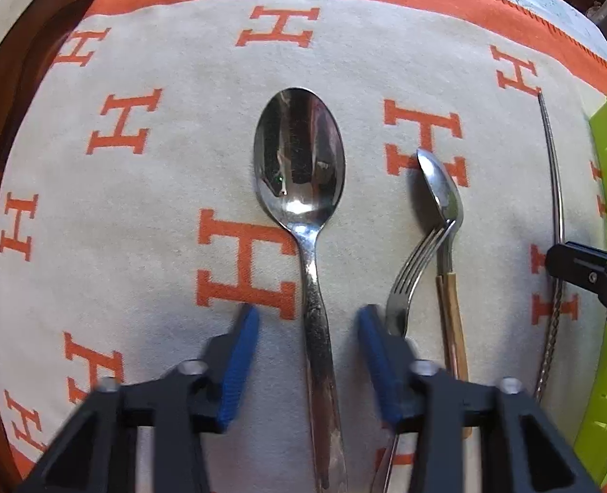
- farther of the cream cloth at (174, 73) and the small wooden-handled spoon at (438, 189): the cream cloth
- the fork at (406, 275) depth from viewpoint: 125 mm
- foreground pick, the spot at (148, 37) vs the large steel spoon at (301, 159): the large steel spoon at (301, 159)
